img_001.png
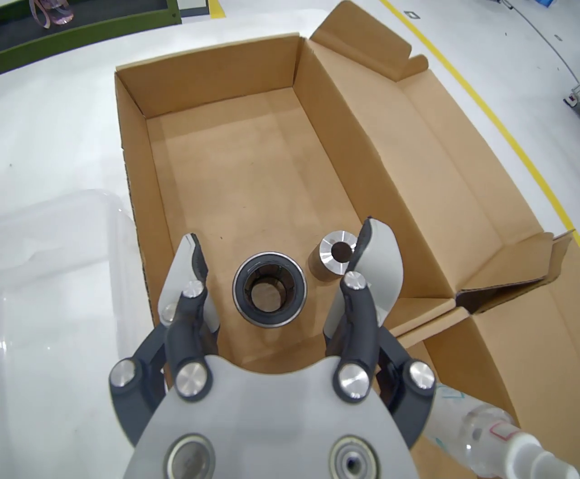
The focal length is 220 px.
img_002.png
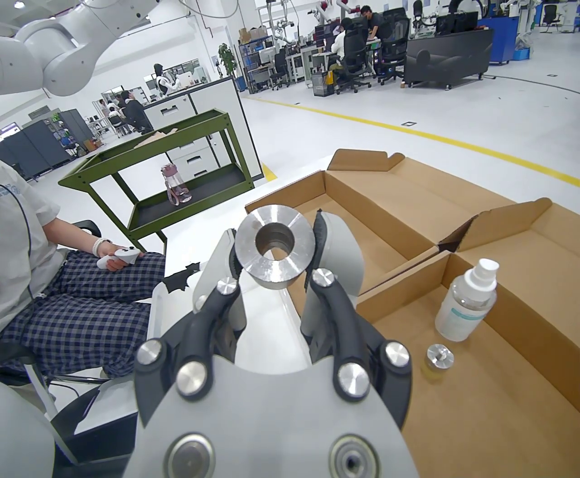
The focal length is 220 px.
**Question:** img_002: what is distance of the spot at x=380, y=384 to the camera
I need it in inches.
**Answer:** Roughly 2.4 in.

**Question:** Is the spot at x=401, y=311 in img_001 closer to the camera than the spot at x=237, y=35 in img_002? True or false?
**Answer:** True.

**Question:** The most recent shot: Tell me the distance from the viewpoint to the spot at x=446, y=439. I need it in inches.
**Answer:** Roughly 7.6 in.

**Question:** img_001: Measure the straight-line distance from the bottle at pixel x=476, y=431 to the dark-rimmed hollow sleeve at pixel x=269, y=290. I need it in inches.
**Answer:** Roughly 6.7 in.

